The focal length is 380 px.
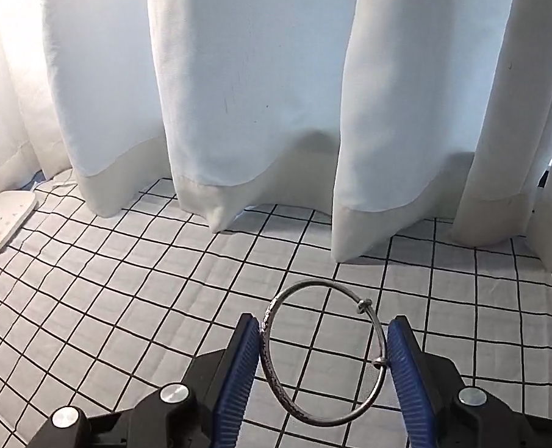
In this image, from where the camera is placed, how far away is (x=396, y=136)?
0.929 feet

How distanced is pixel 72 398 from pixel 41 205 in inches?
14.01

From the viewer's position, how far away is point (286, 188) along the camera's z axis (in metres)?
0.44

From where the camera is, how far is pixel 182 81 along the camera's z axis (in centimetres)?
31.2

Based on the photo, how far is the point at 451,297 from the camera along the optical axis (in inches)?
12.83

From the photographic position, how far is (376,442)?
23.8cm

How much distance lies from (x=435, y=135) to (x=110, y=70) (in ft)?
1.18

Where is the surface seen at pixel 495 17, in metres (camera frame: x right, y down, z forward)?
(0.182, -0.182, 0.245)

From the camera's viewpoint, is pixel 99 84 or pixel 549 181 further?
pixel 99 84

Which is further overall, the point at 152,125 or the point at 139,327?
the point at 152,125

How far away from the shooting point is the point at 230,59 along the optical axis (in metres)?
0.30

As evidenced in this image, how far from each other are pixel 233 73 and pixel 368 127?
13.0cm

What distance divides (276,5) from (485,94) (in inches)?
8.39

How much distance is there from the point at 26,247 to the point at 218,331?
33.0 cm

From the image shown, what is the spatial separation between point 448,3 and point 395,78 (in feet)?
0.24

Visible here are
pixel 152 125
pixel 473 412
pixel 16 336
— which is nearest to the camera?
pixel 473 412

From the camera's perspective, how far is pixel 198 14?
269 mm

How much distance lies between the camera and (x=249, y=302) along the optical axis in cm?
35.2

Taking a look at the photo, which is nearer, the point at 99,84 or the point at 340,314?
the point at 340,314

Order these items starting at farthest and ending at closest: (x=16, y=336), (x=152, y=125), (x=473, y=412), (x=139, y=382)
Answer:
(x=152, y=125)
(x=16, y=336)
(x=139, y=382)
(x=473, y=412)

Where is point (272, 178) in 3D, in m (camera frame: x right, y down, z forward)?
(-0.005, -0.052, 0.428)

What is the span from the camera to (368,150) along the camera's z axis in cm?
29.3

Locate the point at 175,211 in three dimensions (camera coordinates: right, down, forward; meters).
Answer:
(-0.128, -0.016, 0.467)
